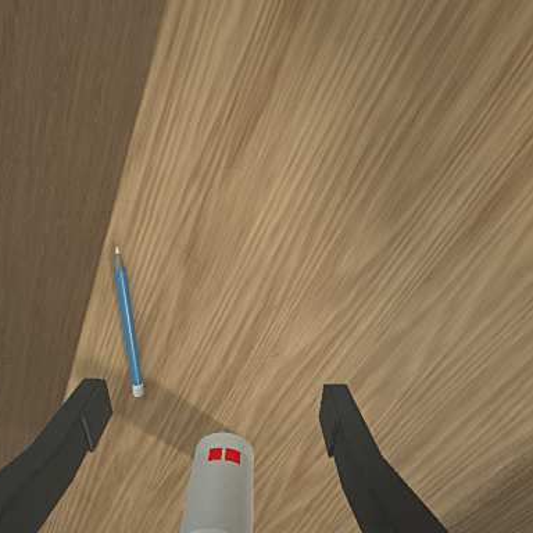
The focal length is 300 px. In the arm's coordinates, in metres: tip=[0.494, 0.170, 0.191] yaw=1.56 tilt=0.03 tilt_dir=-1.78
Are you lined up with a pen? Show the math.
Pen: pixel (128, 324)
Spot straight below the gripper: (237, 262)
Error right in the image ≈ -0.083 m
Error up in the image ≈ -0.050 m
Image right, in the arm's axes = (cos(yaw), sin(yaw)) = (cos(1.56), sin(1.56)) = (0.011, 1.000)
Image up, in the arm's axes = (-sin(yaw), cos(yaw)) = (-1.000, 0.011)
Move = error right * image right + error up * image up = -0.083 * (0.011, 1.000) + (-0.050) * (-1.000, 0.011) = (0.049, -0.084) m
Goal = tip + move = (0.494, 0.170) + (0.049, -0.084) = (0.543, 0.086) m
Distance to move = sqrt(0.049^2 + (-0.084)^2) = 0.097 m
Lined up (within 0.02 m)? 0.097 >= 0.02, so no
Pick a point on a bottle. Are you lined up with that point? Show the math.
Bottle: pixel (221, 486)
Spot straight below the gripper: (237, 262)
Error right in the image ≈ -0.010 m
Error up in the image ≈ -0.174 m
Image right, in the arm's axes = (cos(yaw), sin(yaw)) = (cos(1.56), sin(1.56)) = (0.011, 1.000)
Image up, in the arm's axes = (-sin(yaw), cos(yaw)) = (-1.000, 0.011)
Move = error right * image right + error up * image up = -0.010 * (0.011, 1.000) + (-0.174) * (-1.000, 0.011) = (0.174, -0.012) m
Goal = tip + move = (0.494, 0.170) + (0.174, -0.012) = (0.668, 0.158) m
Distance to move = sqrt(0.174^2 + (-0.012)^2) = 0.174 m
Lined up (within 0.02 m)? 0.174 >= 0.02, so no
